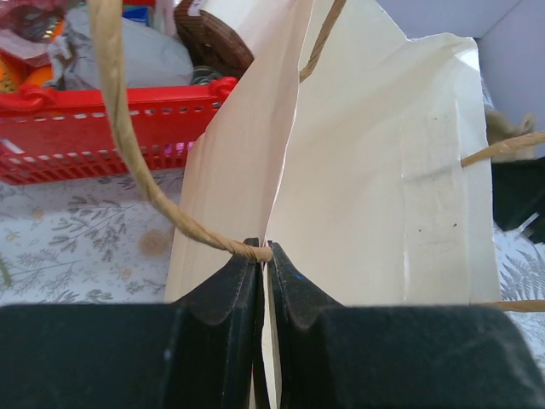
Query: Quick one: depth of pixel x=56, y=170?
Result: It's about 41.6 cm away.
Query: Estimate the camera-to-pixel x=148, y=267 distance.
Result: 46.2 cm from the camera.
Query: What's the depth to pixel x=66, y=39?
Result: Roughly 35.1 cm.
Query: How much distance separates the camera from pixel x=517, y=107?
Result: The depth is 71.3 cm.
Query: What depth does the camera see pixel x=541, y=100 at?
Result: Roughly 67.0 cm from the viewpoint.
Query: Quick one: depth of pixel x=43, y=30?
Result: It's roughly 43.5 cm from the lens.
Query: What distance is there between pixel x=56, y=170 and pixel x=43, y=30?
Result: Estimated: 19.1 cm.
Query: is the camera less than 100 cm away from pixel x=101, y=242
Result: yes
